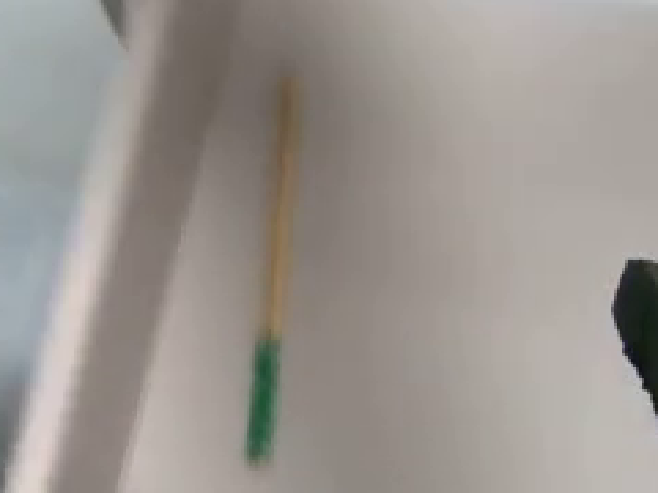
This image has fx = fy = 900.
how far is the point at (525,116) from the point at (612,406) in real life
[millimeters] 173
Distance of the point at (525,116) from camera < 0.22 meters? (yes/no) no
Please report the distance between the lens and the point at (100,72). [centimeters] 49.2
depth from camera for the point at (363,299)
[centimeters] 52.4
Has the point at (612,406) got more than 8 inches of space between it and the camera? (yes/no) yes
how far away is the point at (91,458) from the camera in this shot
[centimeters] 42.6
